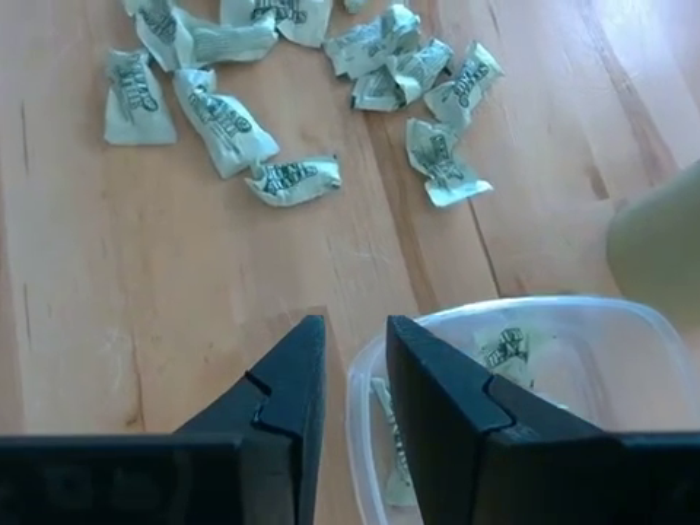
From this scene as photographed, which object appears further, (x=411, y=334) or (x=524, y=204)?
(x=524, y=204)

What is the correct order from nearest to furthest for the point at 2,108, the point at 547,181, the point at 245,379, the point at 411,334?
1. the point at 245,379
2. the point at 411,334
3. the point at 2,108
4. the point at 547,181

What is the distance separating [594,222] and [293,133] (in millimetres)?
172

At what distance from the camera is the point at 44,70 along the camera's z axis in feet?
0.723

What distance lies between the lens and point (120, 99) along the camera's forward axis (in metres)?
0.215

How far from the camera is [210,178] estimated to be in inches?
8.93

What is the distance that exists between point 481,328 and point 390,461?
2.88 inches

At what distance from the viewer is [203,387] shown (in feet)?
0.664

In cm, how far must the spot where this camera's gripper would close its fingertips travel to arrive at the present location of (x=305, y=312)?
11.4

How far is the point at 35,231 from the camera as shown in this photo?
202 mm

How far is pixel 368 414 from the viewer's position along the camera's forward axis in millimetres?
213

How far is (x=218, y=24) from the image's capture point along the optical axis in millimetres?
247

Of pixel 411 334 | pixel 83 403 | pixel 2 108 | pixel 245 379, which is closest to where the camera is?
pixel 245 379

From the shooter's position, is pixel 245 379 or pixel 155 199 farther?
pixel 155 199

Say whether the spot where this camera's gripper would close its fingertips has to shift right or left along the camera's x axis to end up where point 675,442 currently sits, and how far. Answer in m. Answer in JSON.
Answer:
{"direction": "right", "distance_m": 0.021}

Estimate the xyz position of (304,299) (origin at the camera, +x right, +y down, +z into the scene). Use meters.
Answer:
(-0.022, 0.017, 0.222)

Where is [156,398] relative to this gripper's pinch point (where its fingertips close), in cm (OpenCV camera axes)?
(-8.6, 4.0, 8.7)

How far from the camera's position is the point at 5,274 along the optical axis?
19.5 centimetres

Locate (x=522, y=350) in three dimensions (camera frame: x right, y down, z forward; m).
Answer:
(0.082, 0.042, 0.231)

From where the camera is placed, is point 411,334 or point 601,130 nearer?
point 411,334

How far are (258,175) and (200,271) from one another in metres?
0.053

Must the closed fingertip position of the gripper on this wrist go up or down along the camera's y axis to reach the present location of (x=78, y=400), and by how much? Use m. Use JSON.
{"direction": "down", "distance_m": 0.039}

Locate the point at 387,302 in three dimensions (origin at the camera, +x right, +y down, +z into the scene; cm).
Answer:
(1.7, 1.9, 23.1)

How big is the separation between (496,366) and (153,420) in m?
0.155

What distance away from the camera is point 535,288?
0.826ft

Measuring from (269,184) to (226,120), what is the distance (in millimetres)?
37

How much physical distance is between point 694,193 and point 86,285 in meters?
0.273
